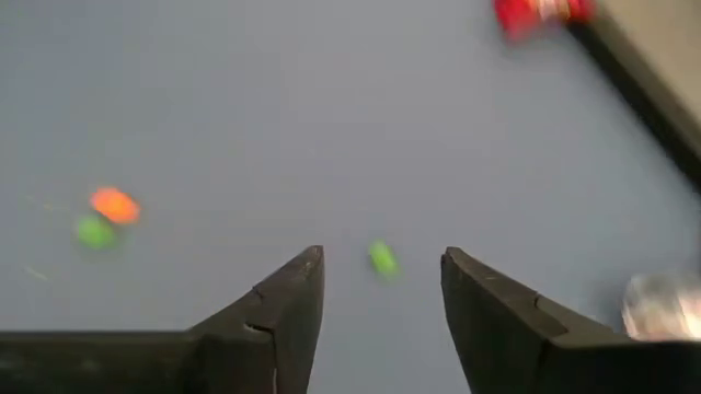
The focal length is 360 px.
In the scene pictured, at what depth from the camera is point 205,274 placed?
194 mm

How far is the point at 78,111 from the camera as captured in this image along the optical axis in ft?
0.696

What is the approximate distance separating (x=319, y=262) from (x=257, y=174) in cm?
13.5

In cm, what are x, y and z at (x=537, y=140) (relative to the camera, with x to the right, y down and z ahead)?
(12.8, -4.0, 24.5)

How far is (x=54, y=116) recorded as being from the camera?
8.24 inches

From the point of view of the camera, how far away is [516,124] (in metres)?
0.247

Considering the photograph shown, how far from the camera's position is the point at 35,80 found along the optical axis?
21.4 centimetres

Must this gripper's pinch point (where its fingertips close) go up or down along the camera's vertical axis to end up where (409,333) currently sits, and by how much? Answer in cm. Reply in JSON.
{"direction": "down", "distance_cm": 5.7}

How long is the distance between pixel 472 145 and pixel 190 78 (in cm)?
19.0

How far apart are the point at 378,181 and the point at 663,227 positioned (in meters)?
0.195

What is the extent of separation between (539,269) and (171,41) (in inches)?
10.98

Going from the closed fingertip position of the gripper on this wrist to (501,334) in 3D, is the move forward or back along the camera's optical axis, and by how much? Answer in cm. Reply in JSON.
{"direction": "back", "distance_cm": 3.7}

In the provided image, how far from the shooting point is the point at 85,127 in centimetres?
21.0

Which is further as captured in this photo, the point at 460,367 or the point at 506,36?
the point at 506,36

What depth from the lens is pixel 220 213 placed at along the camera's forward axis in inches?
8.07

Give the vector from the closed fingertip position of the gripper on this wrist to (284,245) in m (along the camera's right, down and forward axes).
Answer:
(-0.050, 0.009, 0.095)

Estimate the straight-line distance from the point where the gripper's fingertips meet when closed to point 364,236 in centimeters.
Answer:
10.2

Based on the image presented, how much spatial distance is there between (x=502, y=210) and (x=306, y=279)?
0.182 m

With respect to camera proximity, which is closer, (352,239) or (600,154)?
(352,239)

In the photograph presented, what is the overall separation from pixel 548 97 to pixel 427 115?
95mm

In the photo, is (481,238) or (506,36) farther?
(506,36)

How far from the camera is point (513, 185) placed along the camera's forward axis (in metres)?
0.232

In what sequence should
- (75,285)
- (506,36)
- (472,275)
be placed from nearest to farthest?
(472,275), (75,285), (506,36)

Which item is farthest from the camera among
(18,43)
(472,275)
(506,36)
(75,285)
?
(506,36)

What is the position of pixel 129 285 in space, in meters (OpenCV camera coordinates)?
(-0.119, 0.046, 0.188)

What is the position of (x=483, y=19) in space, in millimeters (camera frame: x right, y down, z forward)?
(101, -138, 271)

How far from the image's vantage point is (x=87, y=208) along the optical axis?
19.7 centimetres
